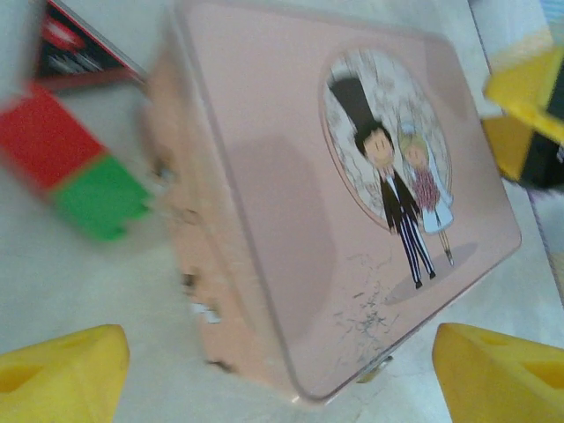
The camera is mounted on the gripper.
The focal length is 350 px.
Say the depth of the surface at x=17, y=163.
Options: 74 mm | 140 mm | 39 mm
140 mm
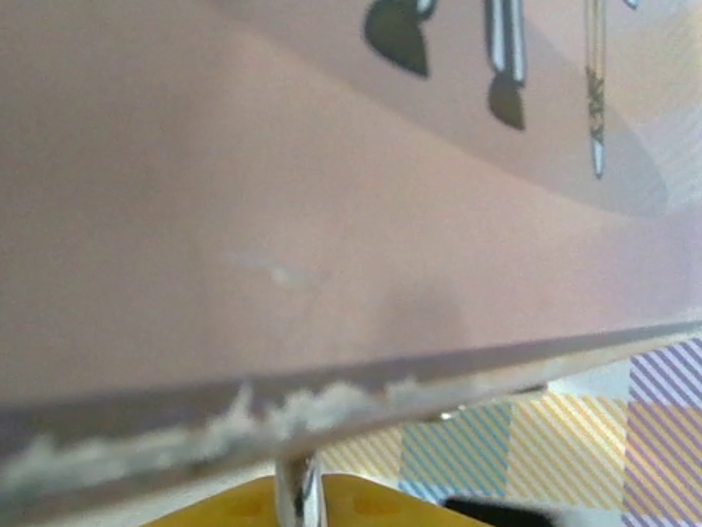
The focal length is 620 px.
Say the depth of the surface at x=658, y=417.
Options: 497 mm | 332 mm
497 mm
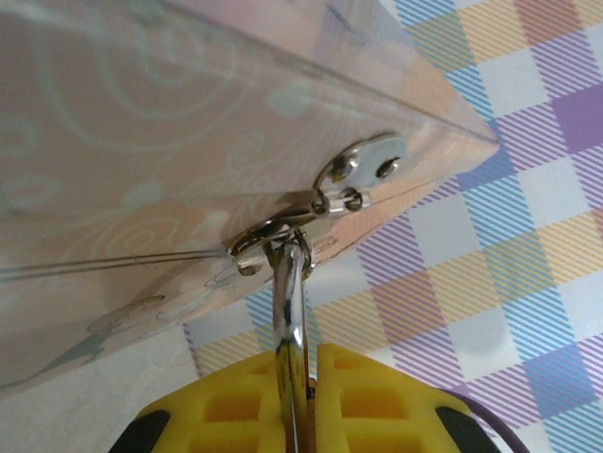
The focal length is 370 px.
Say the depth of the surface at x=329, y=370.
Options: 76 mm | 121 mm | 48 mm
76 mm
